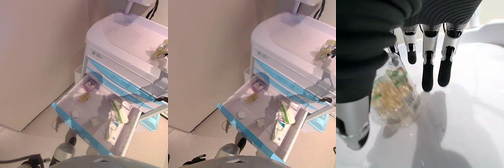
distance from camera to the spot at (364, 36) = 32 millimeters
proximity winner the spot at (363, 66) vs the spot at (439, 129) = the spot at (363, 66)
the spot at (386, 140) depth value = 129 millimeters
nearer to lens (the spot at (347, 114) / the spot at (446, 124)) = the spot at (347, 114)
depth at the spot at (365, 67) = 36 millimeters
point-to-point distance the spot at (365, 67)–the spot at (439, 129) = 108 millimeters
the spot at (363, 66) to the spot at (364, 36) dist = 9 millimeters
